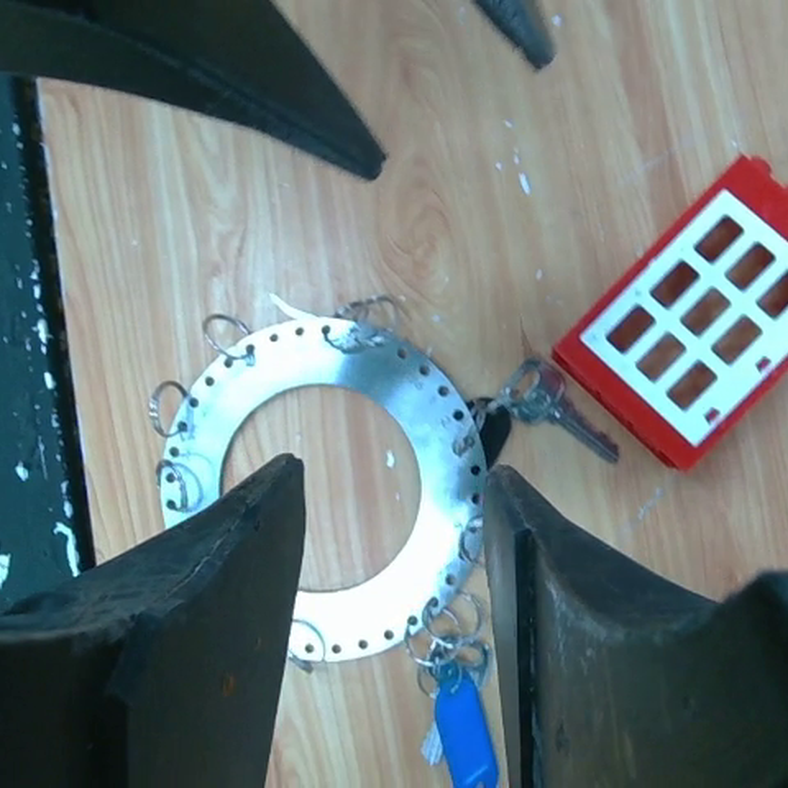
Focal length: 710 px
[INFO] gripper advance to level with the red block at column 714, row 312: 10cm.
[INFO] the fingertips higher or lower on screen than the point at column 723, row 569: Higher.
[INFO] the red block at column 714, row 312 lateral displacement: Right: 11cm.
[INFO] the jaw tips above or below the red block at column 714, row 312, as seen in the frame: Below.
